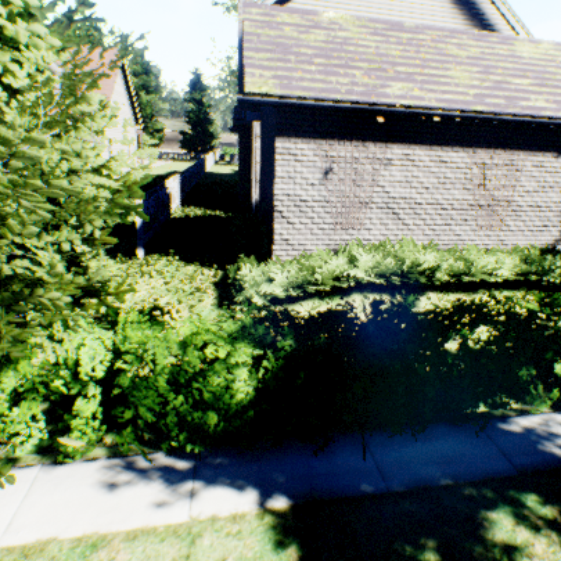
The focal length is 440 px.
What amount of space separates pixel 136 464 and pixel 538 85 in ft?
36.3

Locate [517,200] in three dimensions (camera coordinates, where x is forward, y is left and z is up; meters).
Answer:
(9.57, -5.55, 1.89)

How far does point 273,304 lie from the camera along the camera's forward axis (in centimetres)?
899

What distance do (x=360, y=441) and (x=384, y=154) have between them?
568 cm

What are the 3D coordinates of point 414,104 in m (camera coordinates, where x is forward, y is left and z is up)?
(8.49, -2.77, 3.62)

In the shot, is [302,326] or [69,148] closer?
[69,148]

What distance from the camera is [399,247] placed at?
882 centimetres

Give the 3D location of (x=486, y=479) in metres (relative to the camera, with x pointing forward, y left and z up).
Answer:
(5.42, -2.58, -2.44)

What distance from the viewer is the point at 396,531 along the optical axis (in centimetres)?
479

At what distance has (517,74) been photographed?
972 centimetres

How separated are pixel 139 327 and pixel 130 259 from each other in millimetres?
6022

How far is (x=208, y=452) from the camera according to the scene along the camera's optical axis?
6.12m

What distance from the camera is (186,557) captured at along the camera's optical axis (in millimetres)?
4666

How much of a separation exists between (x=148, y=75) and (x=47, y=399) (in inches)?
2410

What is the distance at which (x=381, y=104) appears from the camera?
8.45m

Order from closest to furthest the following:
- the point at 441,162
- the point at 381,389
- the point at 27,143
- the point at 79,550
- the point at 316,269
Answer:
1. the point at 27,143
2. the point at 79,550
3. the point at 381,389
4. the point at 316,269
5. the point at 441,162

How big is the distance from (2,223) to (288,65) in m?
7.55

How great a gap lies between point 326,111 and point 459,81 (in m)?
3.36

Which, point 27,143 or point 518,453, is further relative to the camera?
point 518,453

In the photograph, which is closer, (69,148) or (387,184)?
(69,148)

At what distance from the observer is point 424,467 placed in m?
5.68

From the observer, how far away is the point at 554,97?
9.27 m

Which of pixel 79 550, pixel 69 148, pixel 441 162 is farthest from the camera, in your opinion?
pixel 441 162
